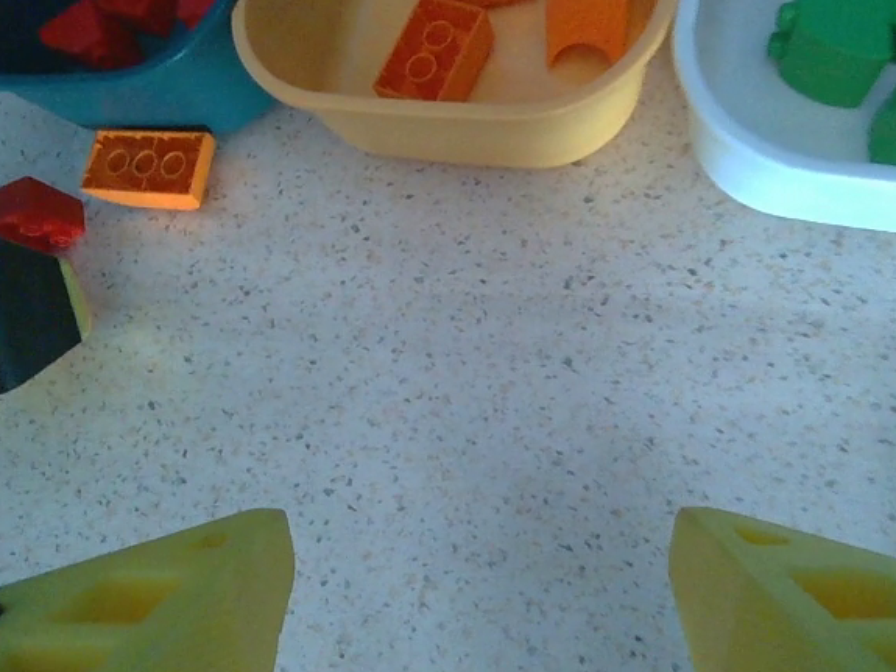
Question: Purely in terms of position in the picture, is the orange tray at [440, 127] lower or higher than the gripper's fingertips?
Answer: higher

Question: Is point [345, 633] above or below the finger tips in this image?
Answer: below

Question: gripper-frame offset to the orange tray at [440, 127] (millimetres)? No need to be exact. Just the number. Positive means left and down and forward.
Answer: (13, -36, 151)

